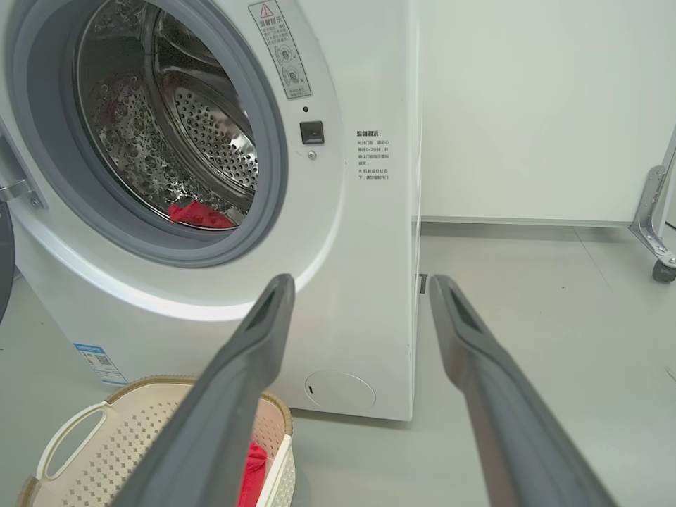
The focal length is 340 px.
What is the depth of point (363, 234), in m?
0.360
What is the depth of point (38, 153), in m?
0.395
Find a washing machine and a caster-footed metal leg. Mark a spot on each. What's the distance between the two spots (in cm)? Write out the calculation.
Washing machine: pixel (162, 146), depth ≈ 70.5 cm
Caster-footed metal leg: pixel (669, 263), depth ≈ 75.9 cm
Offset across the image ≈ 114.2 cm
Depth offset = 75.9 - 70.5 = 5.4 cm
Total distance = √(offset across the image² + depth offset²) = √(114.2² + 5.4²) = 114.3 cm
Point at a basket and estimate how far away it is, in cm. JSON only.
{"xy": [84, 484], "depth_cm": 42.9}
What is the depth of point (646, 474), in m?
0.455
